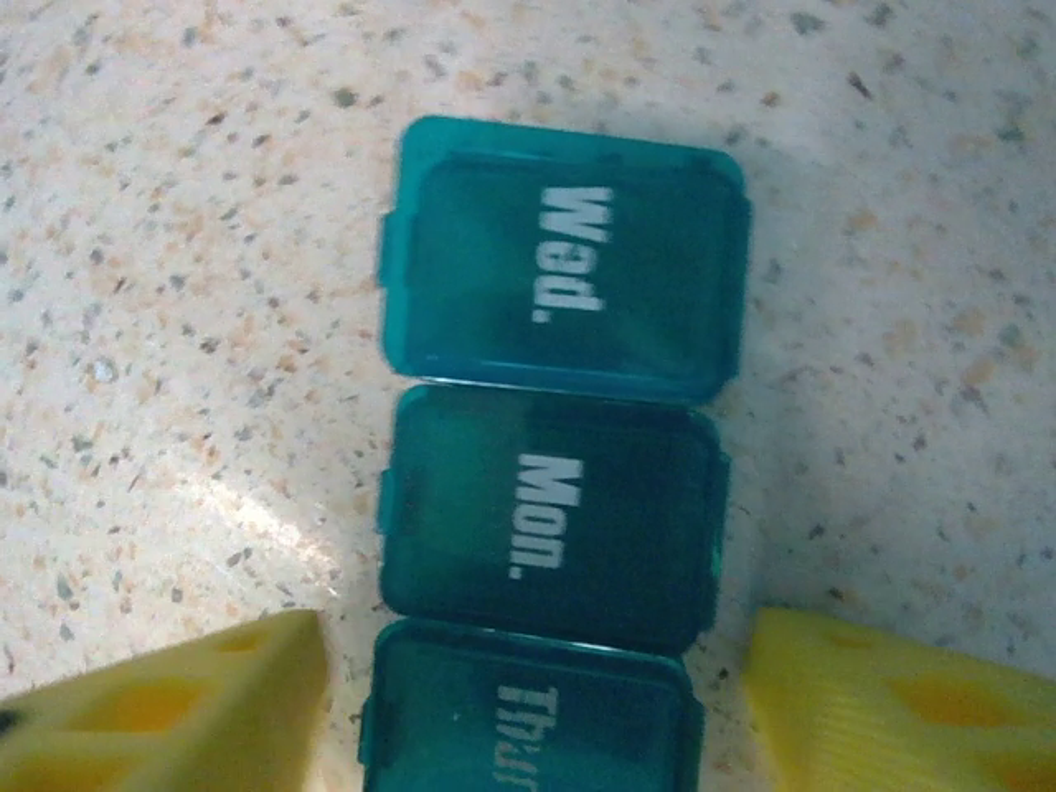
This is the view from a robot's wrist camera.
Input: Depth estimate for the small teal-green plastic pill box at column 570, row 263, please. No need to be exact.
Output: 8cm or so.
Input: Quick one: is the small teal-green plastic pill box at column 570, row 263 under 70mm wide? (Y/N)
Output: Y
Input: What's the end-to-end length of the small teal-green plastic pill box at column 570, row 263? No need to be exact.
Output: 5cm or so.
